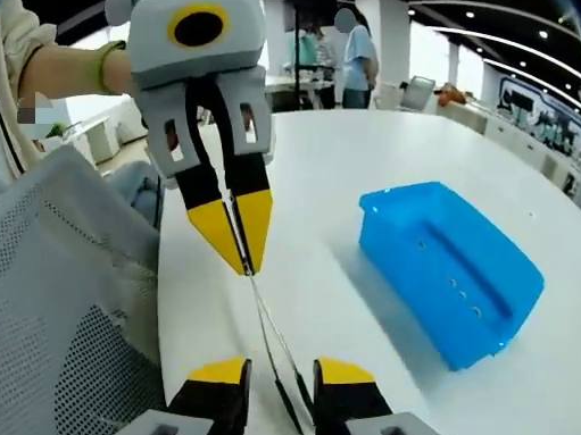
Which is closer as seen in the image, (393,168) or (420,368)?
(420,368)

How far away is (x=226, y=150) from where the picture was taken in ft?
0.44

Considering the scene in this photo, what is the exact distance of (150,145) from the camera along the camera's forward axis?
117 millimetres

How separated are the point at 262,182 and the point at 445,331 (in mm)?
158

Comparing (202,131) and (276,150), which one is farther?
(202,131)

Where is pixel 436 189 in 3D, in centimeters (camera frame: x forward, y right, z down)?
(23.0, 16.0, -3.5)

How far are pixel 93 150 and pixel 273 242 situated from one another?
4.59m

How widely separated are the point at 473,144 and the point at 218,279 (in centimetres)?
81.9

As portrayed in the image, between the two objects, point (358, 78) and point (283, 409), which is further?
point (358, 78)

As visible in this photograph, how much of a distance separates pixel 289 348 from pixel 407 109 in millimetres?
2298

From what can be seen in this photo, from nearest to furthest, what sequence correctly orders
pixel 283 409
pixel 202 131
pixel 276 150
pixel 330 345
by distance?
pixel 283 409
pixel 330 345
pixel 276 150
pixel 202 131

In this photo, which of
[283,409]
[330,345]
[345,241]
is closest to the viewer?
[283,409]

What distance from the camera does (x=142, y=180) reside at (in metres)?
0.69

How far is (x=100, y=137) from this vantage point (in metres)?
3.02

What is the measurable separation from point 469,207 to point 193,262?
281mm

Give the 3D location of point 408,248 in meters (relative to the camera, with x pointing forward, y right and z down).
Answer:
(0.157, 0.085, 0.020)

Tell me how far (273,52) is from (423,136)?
13.863 feet

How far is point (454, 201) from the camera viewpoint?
0.698ft

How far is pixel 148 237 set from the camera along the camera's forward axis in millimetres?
242

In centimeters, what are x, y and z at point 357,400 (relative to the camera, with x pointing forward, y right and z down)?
(6.2, 2.4, 6.1)

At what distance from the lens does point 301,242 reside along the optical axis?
0.772ft

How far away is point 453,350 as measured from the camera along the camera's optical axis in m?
0.12

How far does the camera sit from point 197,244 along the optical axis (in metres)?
0.24
